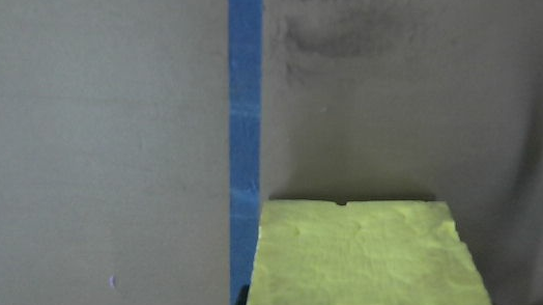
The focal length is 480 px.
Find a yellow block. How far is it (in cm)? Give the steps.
Location: (367, 288)
Endpoints: (251, 289), (484, 289)
Apparent size = 484 - 251 = 233 px
True size ≈ 6.1 cm
Distance = focal length × true size / apparent size = 480 × 6.1 / 233 = 12.6 cm
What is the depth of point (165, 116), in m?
0.15
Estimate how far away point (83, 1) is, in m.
0.14
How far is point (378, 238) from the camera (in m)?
0.14
